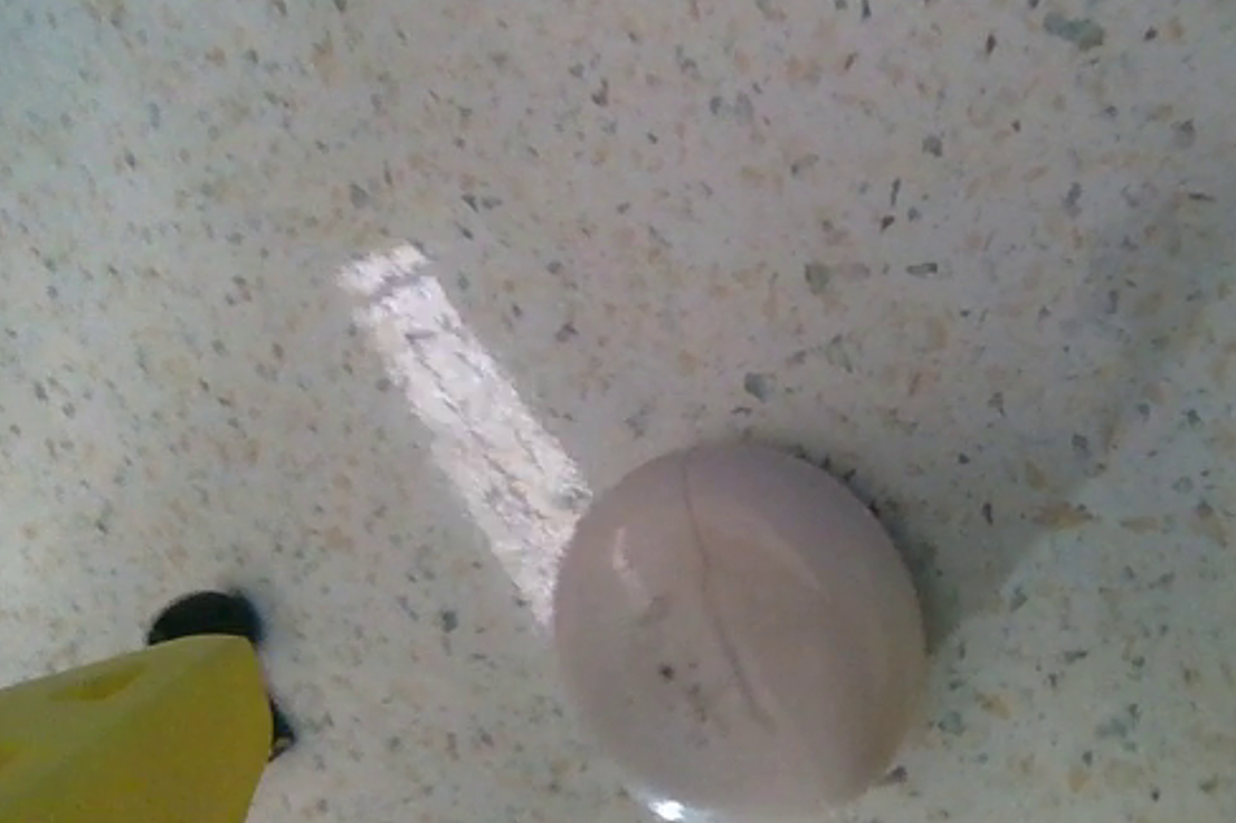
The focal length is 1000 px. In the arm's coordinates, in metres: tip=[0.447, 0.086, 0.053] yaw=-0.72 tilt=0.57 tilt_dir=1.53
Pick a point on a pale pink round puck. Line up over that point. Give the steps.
Pale pink round puck: at (738, 611)
Where the gripper would land: (825, 614)
Error right in the picture ≈ -0.011 m
Error up in the picture ≈ 0.000 m
Picture right, in the arm's axes = (cos(yaw), sin(yaw)) = (cos(-0.72), sin(-0.72)) = (0.752, -0.659)
Picture up, in the arm's axes = (-sin(yaw), cos(yaw)) = (0.659, 0.752)
Move = error right * picture right + error up * picture up = -0.011 * (0.752, -0.659) + 0.000 * (0.659, 0.752) = (-0.008, 0.007) m
Goal = tip + move = (0.447, 0.086) + (-0.008, 0.007) = (0.439, 0.093) m
Distance to move = sqrt((-0.008)^2 + 0.007^2) = 0.011 m
Lined up already (within 0.02 m)? 0.011 < 0.02, so yes
